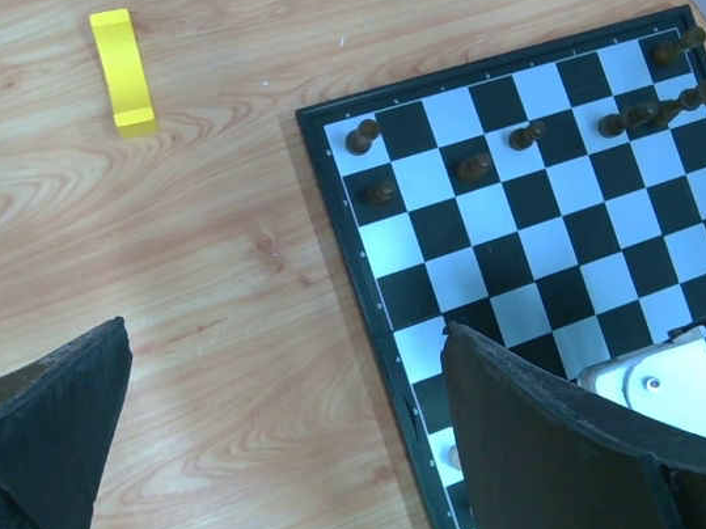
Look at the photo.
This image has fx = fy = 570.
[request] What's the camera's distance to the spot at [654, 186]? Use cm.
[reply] Approximately 43.3 cm
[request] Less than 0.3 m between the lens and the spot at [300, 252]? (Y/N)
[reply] N
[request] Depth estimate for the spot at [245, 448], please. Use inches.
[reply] Approximately 14.4 in
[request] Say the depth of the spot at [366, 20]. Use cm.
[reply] Approximately 41.3 cm
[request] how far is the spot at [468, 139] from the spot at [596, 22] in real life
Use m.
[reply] Approximately 0.160 m
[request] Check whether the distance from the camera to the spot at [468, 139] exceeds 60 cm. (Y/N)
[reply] N
